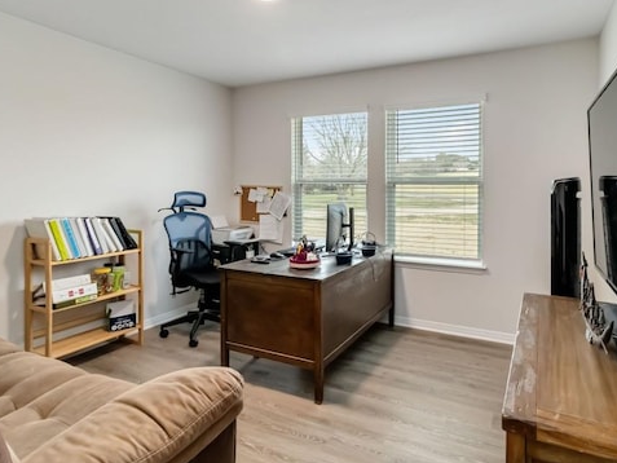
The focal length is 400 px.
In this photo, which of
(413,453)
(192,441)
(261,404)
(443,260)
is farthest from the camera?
(443,260)

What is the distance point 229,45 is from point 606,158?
2807mm

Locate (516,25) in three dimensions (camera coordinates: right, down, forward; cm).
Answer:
(146, -144, 269)

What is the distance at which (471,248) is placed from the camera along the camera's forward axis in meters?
3.44

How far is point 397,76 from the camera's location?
3.62m

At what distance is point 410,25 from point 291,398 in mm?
2610

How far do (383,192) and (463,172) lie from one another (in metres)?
0.74

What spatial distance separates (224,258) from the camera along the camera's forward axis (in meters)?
4.10

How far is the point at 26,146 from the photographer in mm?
2918

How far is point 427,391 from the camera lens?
2.52 meters

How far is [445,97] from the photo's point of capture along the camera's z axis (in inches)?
134

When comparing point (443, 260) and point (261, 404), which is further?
point (443, 260)

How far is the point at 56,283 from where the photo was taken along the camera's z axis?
2859 mm

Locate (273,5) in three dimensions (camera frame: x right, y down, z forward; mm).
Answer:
(-215, -1420, 2514)

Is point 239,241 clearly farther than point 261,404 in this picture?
Yes

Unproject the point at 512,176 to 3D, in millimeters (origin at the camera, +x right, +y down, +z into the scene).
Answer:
(1687, -453, 3190)

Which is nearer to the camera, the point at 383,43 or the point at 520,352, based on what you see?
the point at 520,352

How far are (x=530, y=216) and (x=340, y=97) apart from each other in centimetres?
206

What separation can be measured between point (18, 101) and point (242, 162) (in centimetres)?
215

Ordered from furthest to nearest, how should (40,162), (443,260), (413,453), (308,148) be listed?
(308,148), (443,260), (40,162), (413,453)

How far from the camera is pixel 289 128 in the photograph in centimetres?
425

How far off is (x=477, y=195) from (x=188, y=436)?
9.99 ft

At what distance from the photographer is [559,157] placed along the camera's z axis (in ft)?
9.85
